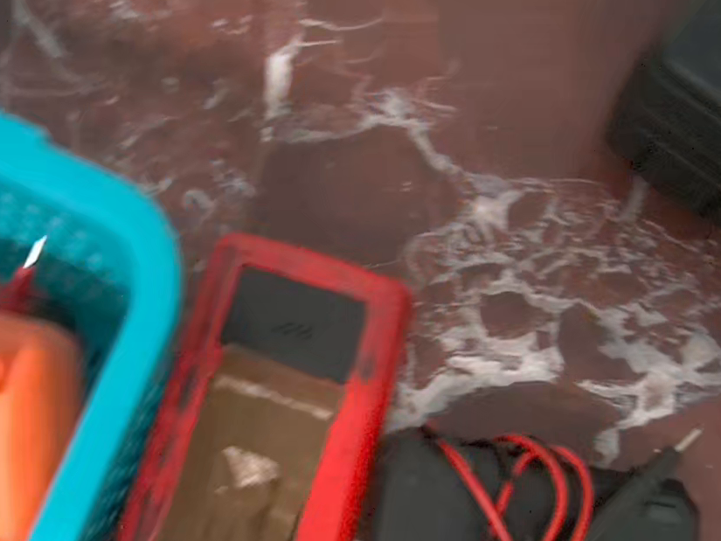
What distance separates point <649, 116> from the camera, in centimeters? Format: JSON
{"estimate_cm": 23.7}
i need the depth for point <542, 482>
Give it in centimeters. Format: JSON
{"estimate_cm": 20.5}
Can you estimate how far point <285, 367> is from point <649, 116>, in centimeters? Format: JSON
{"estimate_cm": 16.4}
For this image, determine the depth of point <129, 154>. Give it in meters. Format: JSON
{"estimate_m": 0.302}
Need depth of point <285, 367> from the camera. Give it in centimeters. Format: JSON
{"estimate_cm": 22.4}
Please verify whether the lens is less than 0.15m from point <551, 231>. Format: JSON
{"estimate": false}
